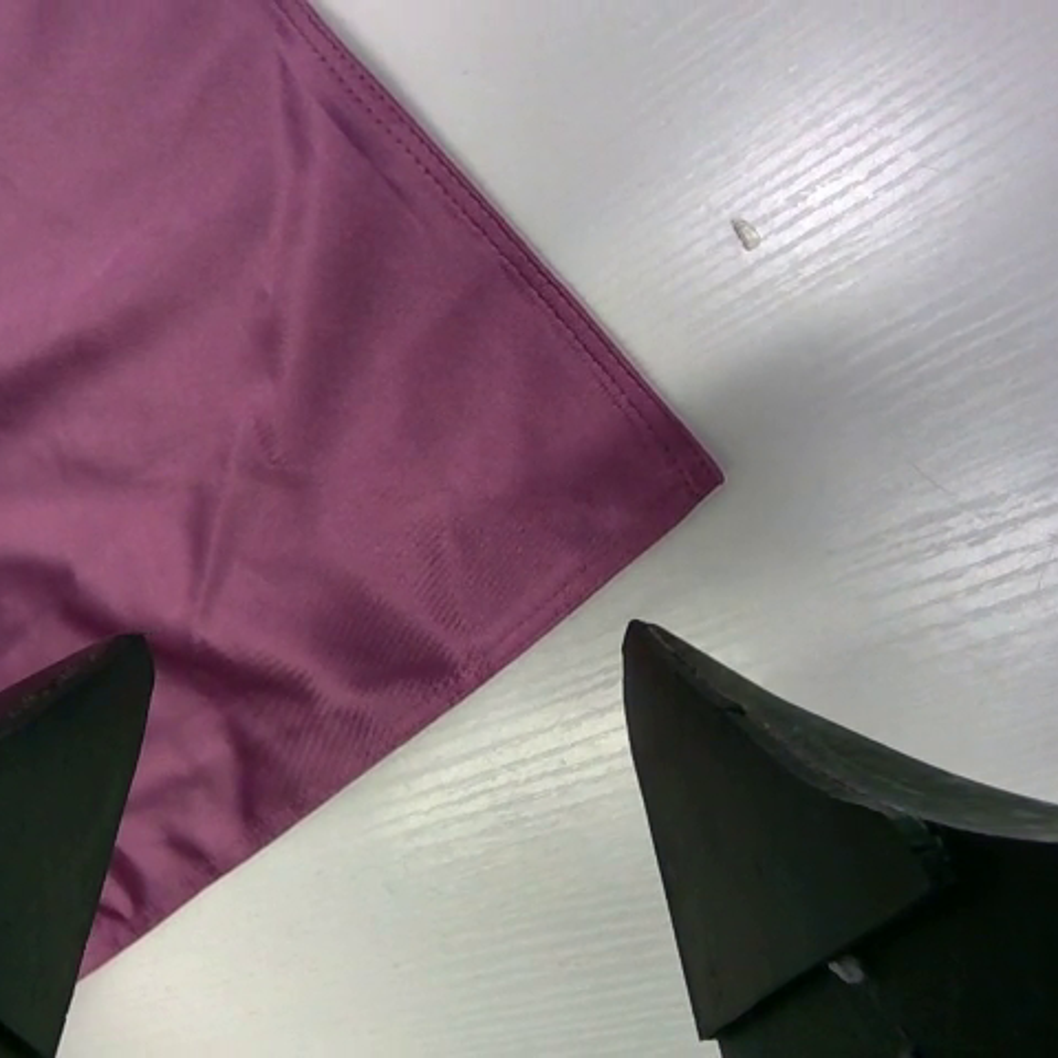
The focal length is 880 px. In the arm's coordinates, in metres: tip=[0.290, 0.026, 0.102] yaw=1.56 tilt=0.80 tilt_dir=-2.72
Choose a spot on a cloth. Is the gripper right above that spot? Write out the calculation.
Cloth: pixel (113, 325)
Where the gripper would land: (517, 564)
Error right in the picture ≈ -0.119 m
Error up in the picture ≈ 0.064 m
Picture right, in the arm's axes = (cos(yaw), sin(yaw)) = (cos(1.56), sin(1.56)) = (0.011, 1.000)
Picture up, in the arm's axes = (-sin(yaw), cos(yaw)) = (-1.000, 0.011)
Move = error right × picture right + error up × picture up = -0.119 × (0.011, 1.000) + 0.064 × (-1.000, 0.011) = (-0.065, -0.118) m
New position = tip + move = (0.290, 0.026) + (-0.065, -0.118) = (0.225, -0.092) m
Distance to move = √((-0.065)² + (-0.118)²) = 0.135 m
Lined up (within 0.02 m)? 0.135 ≥ 0.02, so no
